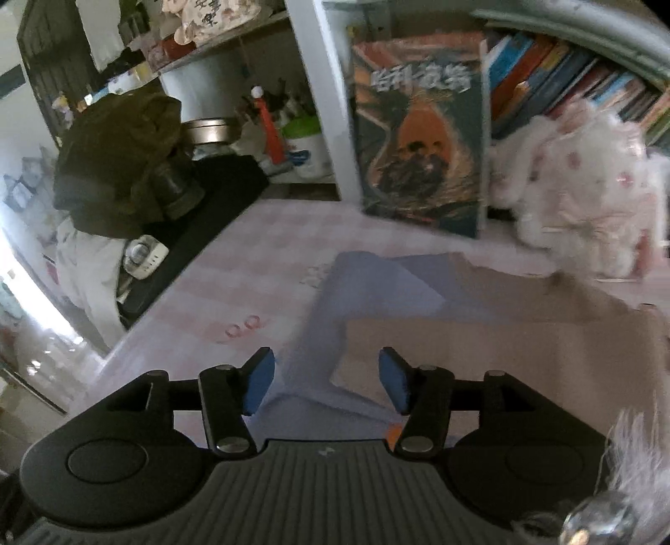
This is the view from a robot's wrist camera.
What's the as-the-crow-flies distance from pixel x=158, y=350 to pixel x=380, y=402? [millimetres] I'd say 257 mm.
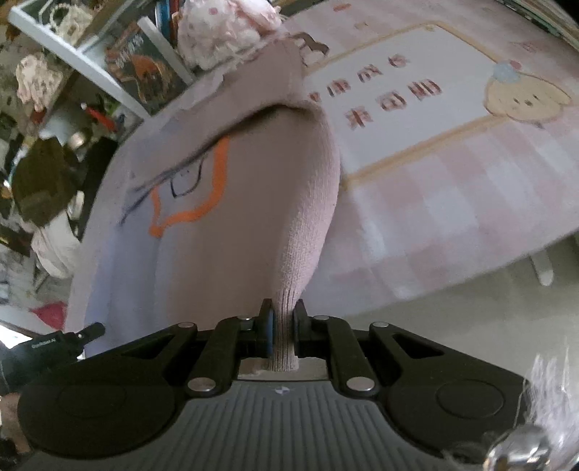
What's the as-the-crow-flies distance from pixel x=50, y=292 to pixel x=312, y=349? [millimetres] I'd say 2921 mm.
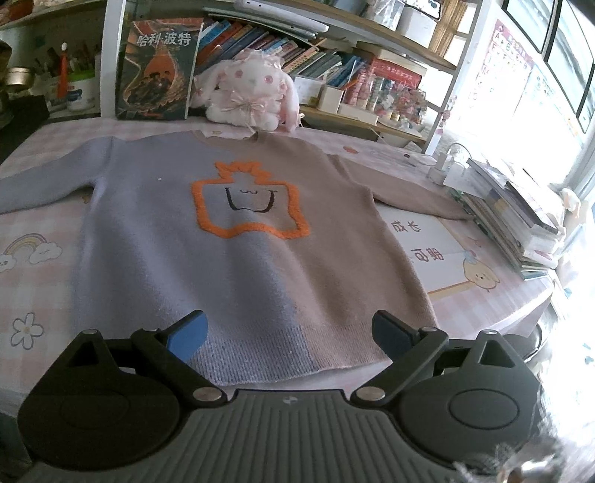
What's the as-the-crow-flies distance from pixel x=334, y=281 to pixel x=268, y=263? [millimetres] I'd say 70 mm.
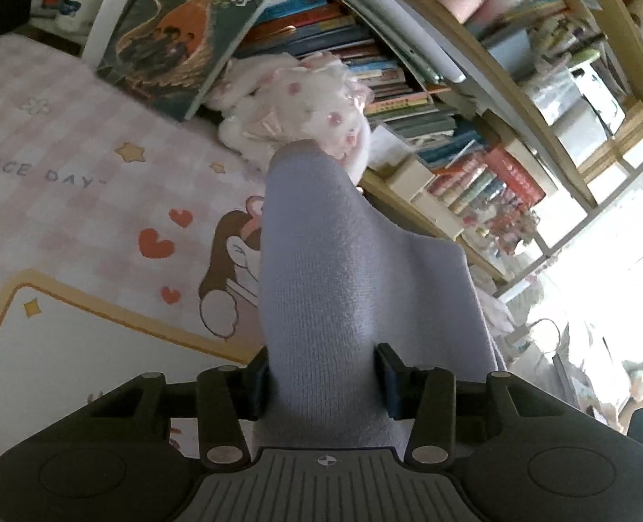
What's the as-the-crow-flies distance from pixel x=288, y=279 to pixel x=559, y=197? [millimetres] I'd say 816 mm.
